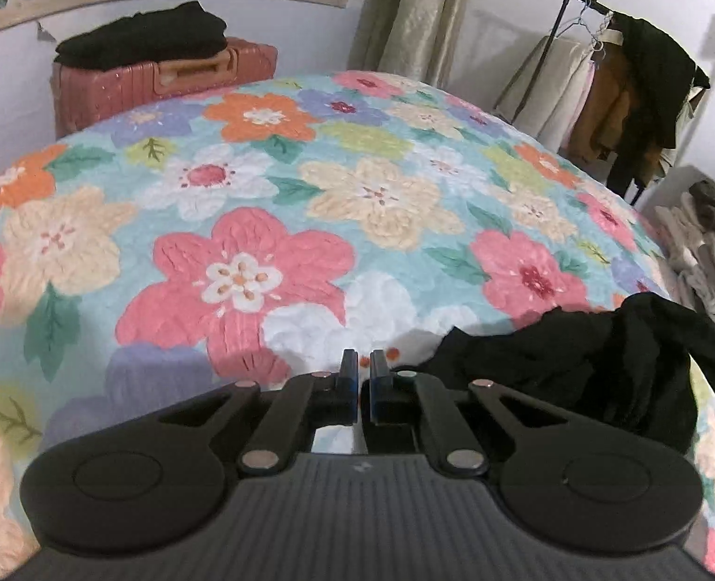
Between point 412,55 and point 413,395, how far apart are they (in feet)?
4.410

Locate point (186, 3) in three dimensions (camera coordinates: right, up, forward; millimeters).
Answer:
(-380, 624, 496)

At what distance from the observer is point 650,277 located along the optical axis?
44.2 centimetres

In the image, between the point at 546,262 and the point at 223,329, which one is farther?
the point at 546,262

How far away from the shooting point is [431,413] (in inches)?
3.05

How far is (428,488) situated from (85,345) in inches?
8.67

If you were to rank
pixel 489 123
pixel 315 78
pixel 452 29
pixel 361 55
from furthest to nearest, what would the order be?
pixel 361 55, pixel 452 29, pixel 489 123, pixel 315 78

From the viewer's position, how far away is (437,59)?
3.801 ft

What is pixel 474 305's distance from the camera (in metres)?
0.283

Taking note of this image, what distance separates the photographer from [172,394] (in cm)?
17.3

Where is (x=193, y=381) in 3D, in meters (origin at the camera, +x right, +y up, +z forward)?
(-0.095, -0.053, 0.182)

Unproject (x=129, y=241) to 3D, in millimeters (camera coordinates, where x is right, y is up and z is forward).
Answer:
(-183, 37, 235)

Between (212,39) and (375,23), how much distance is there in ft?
3.355

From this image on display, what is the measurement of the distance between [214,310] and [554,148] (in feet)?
3.813

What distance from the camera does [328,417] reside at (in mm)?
97

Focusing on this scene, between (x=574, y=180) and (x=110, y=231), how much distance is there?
83.6cm

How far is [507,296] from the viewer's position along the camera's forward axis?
11.89 inches

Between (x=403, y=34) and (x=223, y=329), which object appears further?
(x=403, y=34)

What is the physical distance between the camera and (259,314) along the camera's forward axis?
8.83 inches

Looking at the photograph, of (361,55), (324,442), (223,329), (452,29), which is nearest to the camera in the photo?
(324,442)

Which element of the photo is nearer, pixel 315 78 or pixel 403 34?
pixel 315 78

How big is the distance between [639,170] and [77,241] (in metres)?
1.449

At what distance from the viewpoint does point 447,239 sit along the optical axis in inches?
13.24
